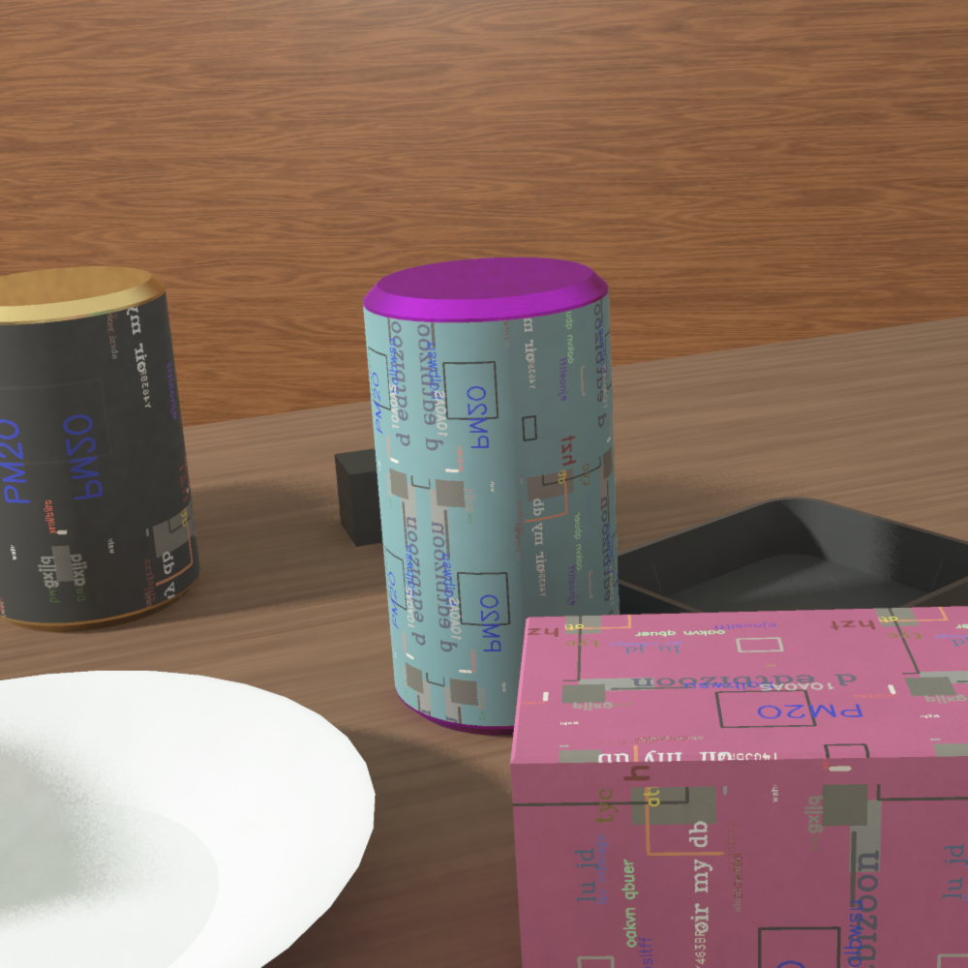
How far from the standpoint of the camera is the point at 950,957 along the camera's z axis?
0.286m

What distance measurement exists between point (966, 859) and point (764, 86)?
270.6 centimetres

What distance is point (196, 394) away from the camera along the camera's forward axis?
3318 mm

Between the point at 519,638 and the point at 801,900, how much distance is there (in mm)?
140

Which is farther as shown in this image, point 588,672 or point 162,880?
point 162,880

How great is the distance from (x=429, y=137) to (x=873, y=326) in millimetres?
933

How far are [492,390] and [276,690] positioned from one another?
12.8 cm

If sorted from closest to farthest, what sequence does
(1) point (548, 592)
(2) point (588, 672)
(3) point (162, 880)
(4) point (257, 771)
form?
(2) point (588, 672) < (3) point (162, 880) < (4) point (257, 771) < (1) point (548, 592)

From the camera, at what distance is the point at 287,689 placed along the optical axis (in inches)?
18.07

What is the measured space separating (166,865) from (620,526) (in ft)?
0.848

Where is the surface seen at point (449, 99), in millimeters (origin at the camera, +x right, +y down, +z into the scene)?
(-67, -746, 2978)

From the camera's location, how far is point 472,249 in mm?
3063

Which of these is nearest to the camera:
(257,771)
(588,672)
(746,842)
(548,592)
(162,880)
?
(746,842)

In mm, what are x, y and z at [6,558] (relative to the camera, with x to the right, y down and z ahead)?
(-156, 24, 503)

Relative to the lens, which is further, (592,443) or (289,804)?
(592,443)

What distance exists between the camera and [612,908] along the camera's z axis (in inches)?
11.33

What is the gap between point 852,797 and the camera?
0.908ft

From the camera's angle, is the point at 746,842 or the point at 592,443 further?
the point at 592,443

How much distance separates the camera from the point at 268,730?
39.3 centimetres

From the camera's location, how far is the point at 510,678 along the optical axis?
0.413 metres

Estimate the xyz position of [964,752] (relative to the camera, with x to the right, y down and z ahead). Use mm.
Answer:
(85, 48, 273)

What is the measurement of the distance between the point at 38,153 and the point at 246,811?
308.3cm

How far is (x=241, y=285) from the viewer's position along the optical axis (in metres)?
3.210
